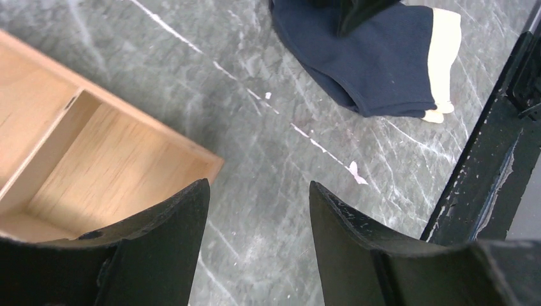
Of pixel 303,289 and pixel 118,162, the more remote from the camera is pixel 303,289.
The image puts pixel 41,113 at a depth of 22.2 centimeters.
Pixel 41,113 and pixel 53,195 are 6.7 centimeters apart.
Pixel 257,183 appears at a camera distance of 27.8 centimeters.
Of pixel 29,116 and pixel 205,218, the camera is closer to pixel 205,218.
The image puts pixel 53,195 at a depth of 22.2 centimeters.
